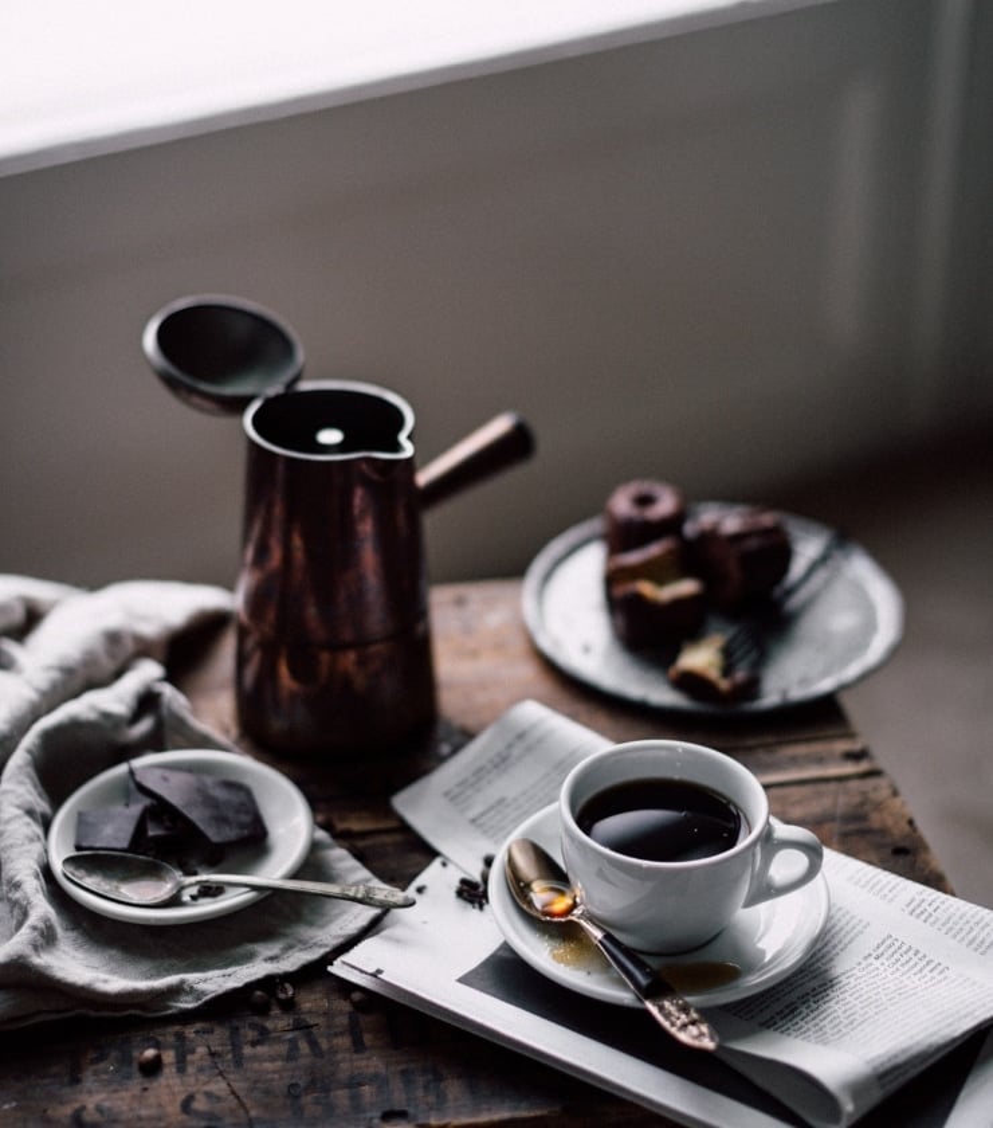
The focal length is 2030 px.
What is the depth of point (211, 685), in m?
1.032
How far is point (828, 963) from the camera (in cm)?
81.1
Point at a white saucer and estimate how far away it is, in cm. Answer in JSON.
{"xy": [738, 943], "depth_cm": 80.3}
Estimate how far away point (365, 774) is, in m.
0.957
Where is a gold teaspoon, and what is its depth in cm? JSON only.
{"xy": [635, 972], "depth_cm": 77.2}
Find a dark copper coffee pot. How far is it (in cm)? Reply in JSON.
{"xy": [325, 529], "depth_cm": 90.2}
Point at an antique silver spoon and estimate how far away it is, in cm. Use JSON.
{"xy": [172, 882], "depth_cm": 85.2}
